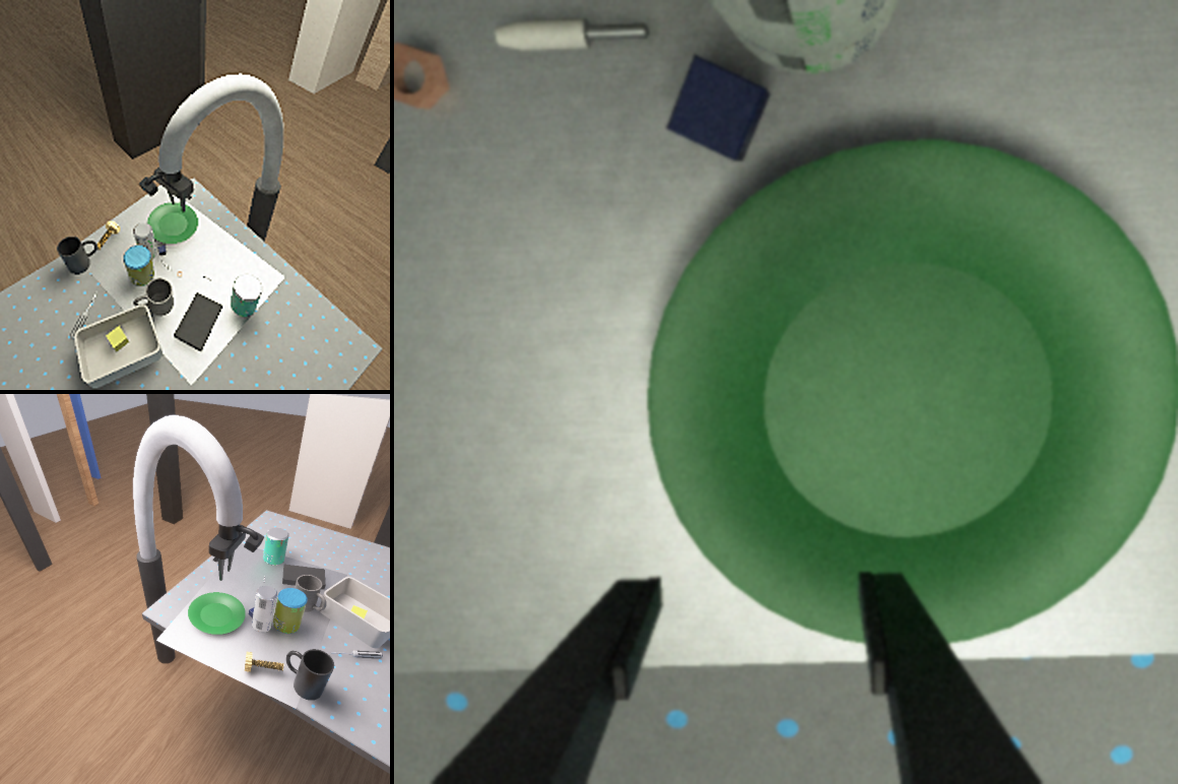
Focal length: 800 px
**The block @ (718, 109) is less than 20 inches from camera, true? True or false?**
True.

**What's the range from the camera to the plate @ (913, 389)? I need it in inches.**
10.4 inches.

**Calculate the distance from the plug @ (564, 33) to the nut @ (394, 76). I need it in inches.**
2.1 inches.

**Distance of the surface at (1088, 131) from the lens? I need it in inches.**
9.5 inches.

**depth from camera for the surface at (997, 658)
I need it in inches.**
11.6 inches.

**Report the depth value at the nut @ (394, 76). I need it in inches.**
9.6 inches.

